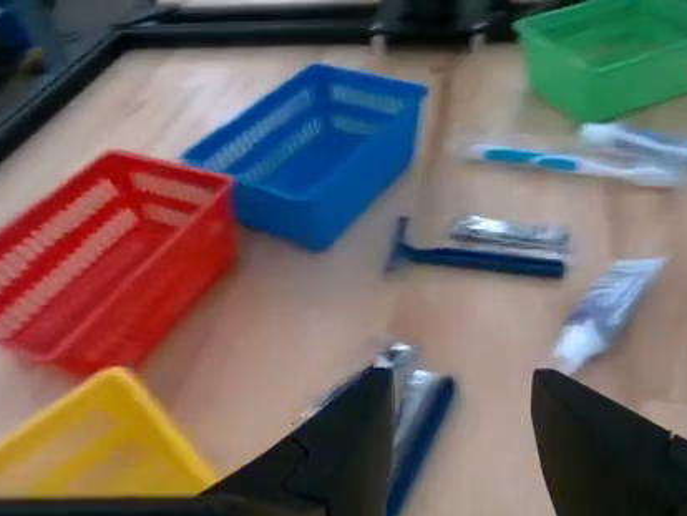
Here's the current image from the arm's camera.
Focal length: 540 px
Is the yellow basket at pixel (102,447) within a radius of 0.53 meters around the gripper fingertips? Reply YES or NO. YES
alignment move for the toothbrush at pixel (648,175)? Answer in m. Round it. 0.16 meters right and 0.01 meters up
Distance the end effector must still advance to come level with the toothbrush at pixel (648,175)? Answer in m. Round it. 0.30 meters
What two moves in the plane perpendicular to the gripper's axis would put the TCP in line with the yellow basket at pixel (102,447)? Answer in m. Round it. 0.16 meters left and 0.09 meters down
